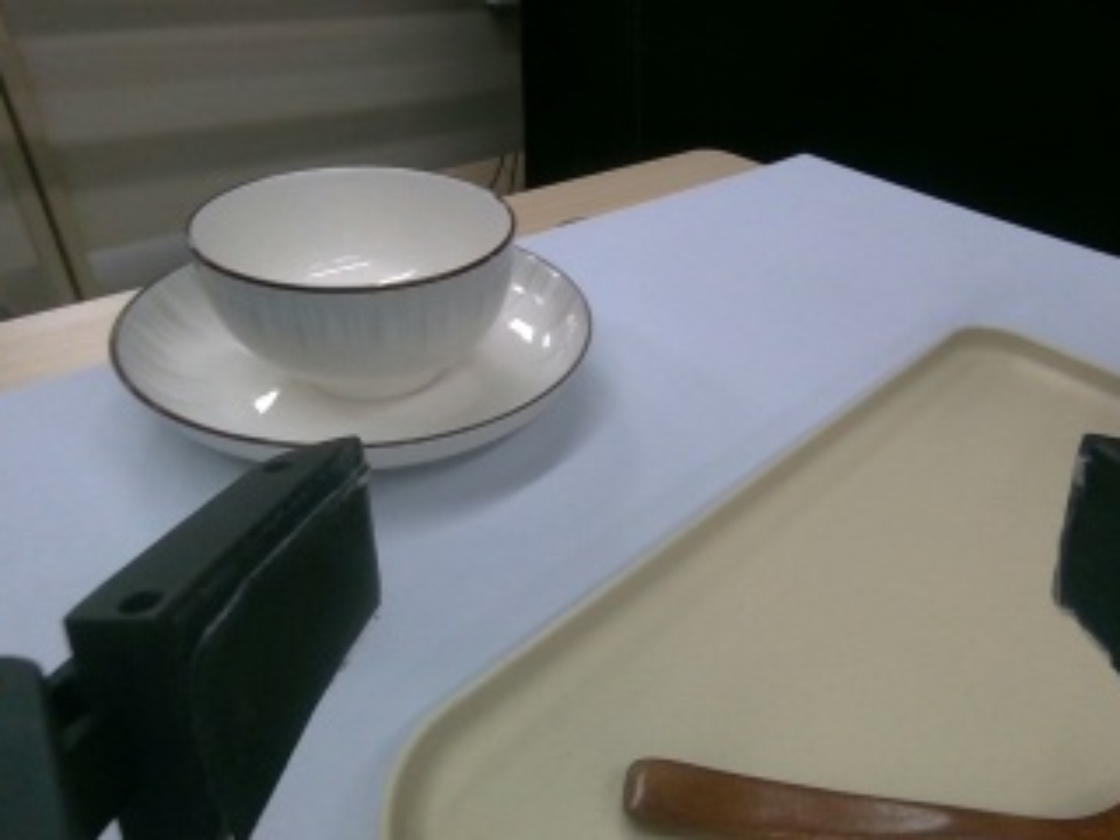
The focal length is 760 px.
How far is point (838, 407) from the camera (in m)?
0.350
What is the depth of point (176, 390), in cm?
28.0
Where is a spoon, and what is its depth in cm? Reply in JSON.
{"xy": [691, 799], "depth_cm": 18.2}
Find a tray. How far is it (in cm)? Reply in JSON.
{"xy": [834, 645], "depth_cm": 23.5}
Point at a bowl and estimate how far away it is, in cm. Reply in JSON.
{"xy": [351, 253], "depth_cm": 32.5}
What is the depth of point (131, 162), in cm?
128.8
